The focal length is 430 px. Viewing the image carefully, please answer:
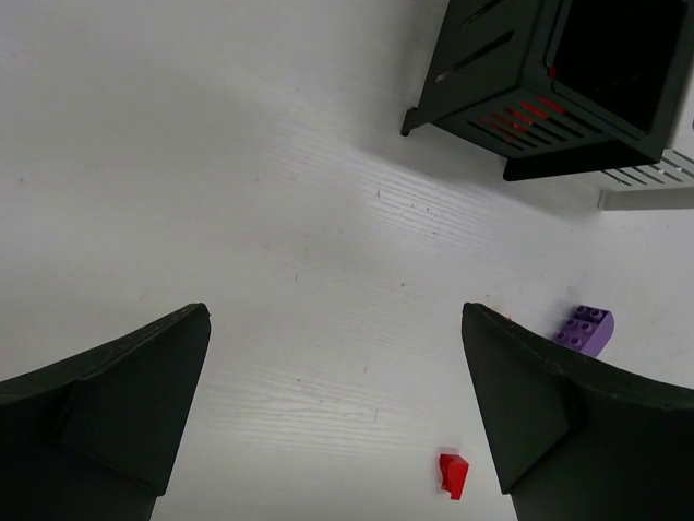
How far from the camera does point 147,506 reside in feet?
0.349

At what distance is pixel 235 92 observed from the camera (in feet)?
0.942

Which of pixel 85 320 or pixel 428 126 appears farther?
pixel 428 126

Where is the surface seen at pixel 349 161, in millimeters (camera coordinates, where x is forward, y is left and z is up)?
(316, -2, 73)

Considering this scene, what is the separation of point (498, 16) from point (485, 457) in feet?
1.134

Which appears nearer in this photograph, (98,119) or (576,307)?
(98,119)

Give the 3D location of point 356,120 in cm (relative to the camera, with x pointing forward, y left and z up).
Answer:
(31.5, -0.7, 10.3)

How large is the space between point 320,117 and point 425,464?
0.294m

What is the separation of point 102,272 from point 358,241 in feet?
0.572

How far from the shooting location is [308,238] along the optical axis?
0.311 metres

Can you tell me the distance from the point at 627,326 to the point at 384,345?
0.264 metres

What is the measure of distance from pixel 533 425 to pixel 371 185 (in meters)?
0.248

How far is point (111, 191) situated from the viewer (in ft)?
0.883

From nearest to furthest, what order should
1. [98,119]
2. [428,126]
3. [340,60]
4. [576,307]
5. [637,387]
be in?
1. [637,387]
2. [98,119]
3. [340,60]
4. [428,126]
5. [576,307]

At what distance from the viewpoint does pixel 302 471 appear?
1.068 feet

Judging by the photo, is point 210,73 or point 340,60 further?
point 340,60

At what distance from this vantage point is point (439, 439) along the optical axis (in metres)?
0.362

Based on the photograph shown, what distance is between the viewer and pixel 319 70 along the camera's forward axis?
0.303m

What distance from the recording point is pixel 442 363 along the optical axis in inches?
14.02

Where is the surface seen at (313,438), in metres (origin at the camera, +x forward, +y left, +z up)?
(0.326, 0.026, -0.137)

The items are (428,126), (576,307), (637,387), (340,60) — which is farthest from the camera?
(576,307)

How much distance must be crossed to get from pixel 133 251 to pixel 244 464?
17.2 cm

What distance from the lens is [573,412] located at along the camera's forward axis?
0.251 ft
